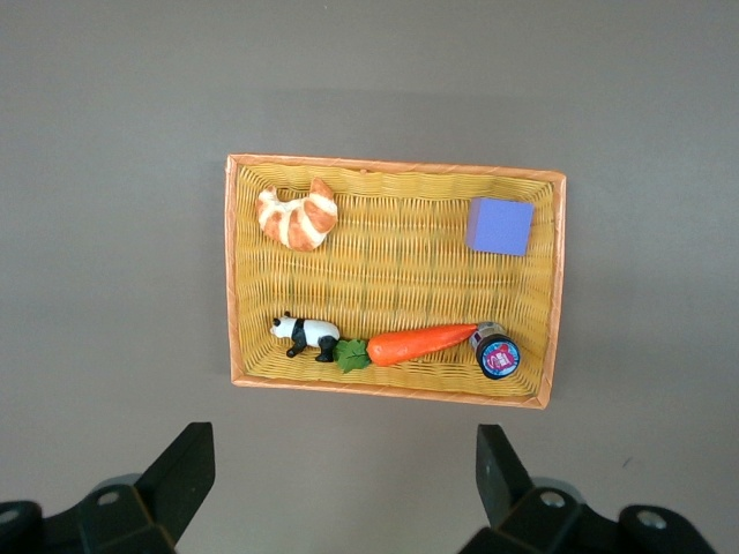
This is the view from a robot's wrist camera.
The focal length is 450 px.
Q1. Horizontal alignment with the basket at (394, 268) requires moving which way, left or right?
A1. right

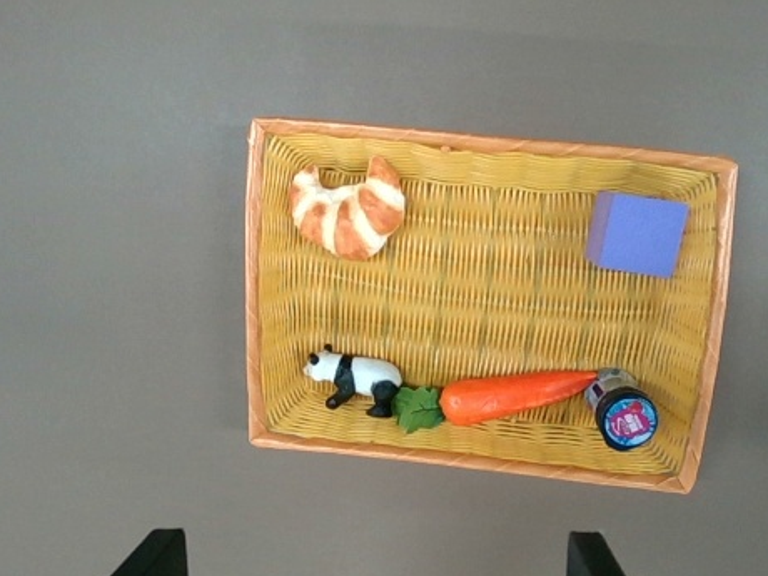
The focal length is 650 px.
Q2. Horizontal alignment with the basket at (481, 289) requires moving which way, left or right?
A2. right

